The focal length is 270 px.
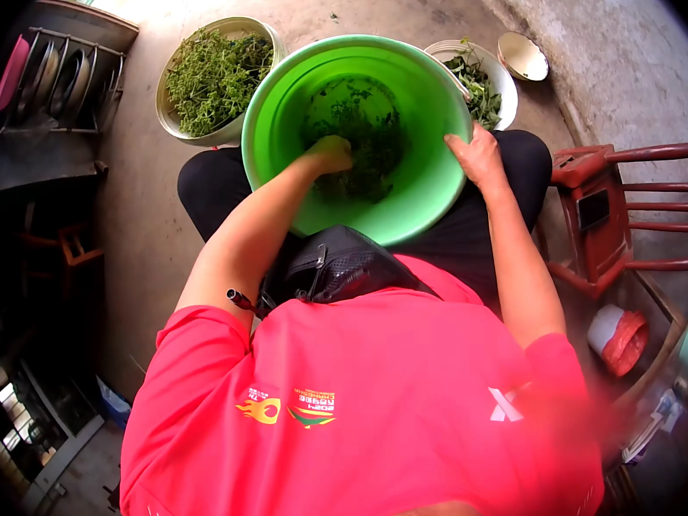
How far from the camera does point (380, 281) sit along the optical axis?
316mm

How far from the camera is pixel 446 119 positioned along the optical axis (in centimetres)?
36.6

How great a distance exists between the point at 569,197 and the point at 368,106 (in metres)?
0.56

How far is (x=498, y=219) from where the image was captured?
1.042 feet

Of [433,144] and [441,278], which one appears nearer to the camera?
[441,278]

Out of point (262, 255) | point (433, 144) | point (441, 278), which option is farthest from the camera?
point (433, 144)

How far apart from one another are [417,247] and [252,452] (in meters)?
0.37

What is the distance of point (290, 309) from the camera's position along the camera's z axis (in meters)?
0.24

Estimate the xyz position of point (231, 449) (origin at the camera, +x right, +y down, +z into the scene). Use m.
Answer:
(-0.068, 0.115, 0.120)

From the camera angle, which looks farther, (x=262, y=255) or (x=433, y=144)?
(x=433, y=144)

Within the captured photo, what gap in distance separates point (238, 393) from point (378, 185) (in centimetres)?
47.0

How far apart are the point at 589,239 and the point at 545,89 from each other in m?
0.55

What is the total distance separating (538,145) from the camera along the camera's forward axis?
1.121 feet

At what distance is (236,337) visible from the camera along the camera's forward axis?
205 mm

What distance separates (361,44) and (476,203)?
1.027 ft

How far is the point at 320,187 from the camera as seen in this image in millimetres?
524

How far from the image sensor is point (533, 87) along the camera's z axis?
1.938 feet

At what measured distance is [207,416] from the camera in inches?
5.22

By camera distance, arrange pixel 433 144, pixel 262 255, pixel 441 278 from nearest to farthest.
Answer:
pixel 262 255, pixel 441 278, pixel 433 144

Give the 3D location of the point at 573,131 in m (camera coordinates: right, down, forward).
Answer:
(0.822, -0.461, 0.601)

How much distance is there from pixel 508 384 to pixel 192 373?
252 mm

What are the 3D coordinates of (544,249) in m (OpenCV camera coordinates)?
(0.657, -0.031, 0.693)
